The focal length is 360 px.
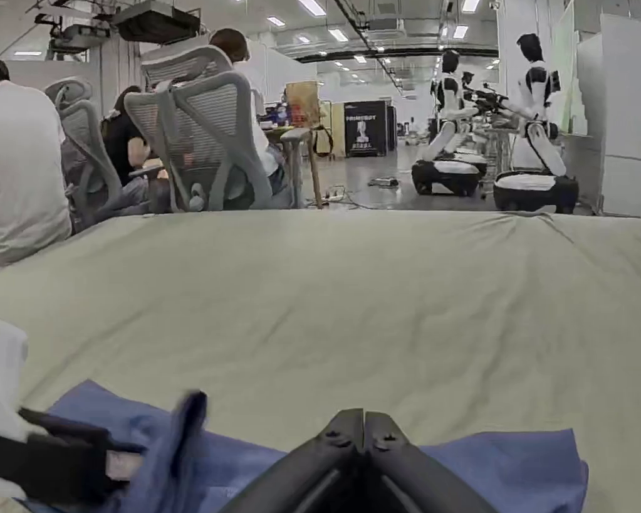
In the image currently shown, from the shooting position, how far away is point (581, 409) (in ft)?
0.813

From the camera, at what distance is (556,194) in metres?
2.293

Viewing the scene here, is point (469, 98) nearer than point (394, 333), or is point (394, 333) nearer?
point (394, 333)

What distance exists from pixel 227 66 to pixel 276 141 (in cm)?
48.8

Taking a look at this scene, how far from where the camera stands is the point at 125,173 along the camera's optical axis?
1.758 metres

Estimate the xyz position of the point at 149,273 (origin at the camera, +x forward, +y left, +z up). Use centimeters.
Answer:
(68.8, 35.4, -3.5)

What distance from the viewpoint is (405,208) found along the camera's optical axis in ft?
10.217

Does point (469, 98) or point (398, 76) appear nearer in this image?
point (469, 98)

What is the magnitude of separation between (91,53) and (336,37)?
5498 mm

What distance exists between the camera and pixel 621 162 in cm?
208.3

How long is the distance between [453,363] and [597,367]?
6.49 inches

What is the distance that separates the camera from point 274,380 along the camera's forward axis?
35.8cm

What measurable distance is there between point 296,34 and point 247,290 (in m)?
8.289

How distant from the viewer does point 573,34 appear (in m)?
2.317

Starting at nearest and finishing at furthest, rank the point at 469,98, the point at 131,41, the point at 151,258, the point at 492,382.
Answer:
the point at 492,382 → the point at 151,258 → the point at 469,98 → the point at 131,41

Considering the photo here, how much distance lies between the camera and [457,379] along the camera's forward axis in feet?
1.074

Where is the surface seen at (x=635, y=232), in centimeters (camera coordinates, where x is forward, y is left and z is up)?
(67.2, -80.2, 6.4)

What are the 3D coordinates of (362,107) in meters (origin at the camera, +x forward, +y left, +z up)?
(6.783, -0.790, 3.013)

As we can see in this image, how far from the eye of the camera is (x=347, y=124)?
6960 millimetres

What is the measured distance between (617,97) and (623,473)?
306.6cm

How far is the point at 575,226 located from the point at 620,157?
2.271 meters

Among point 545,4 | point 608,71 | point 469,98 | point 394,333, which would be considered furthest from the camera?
point 545,4

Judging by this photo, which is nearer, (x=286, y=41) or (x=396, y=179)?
(x=396, y=179)
